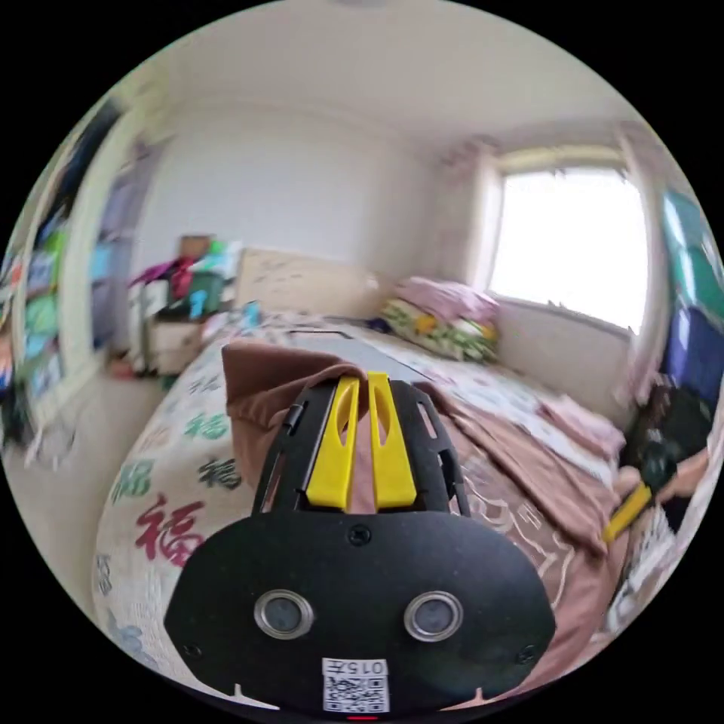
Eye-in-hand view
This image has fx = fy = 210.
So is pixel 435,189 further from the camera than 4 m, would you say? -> no
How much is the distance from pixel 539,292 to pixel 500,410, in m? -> Somewhere around 1.64 m.
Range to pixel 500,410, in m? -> 0.75 m or so.
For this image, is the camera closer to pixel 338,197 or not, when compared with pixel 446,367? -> no
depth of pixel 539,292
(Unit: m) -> About 1.53 m from the camera.
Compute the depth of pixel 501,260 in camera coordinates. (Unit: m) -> I'd say 1.87 m.
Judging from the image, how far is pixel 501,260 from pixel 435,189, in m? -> Roughly 1.42 m.
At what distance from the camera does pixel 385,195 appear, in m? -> Maybe 2.03 m.
